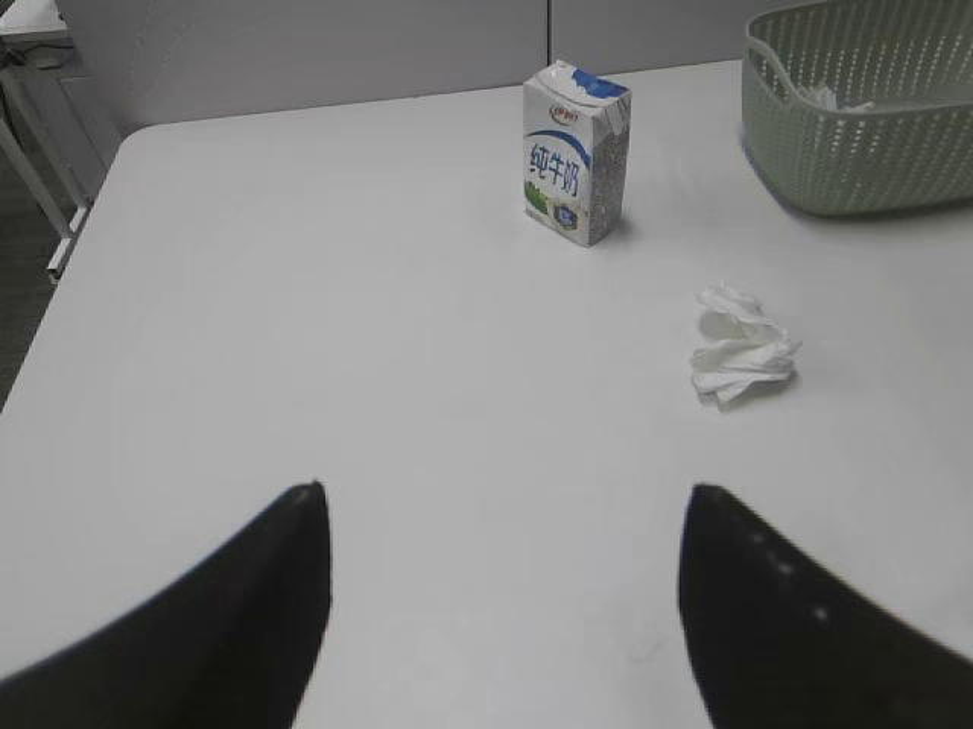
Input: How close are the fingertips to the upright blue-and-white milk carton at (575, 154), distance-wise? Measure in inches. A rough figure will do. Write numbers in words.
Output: Fifteen inches
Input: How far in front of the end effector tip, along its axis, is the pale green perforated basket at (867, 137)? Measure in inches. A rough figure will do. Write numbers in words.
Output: Fifteen inches
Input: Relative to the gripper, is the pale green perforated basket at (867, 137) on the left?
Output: No
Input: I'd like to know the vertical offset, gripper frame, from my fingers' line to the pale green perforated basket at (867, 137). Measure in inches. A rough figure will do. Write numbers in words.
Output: Up by one inch
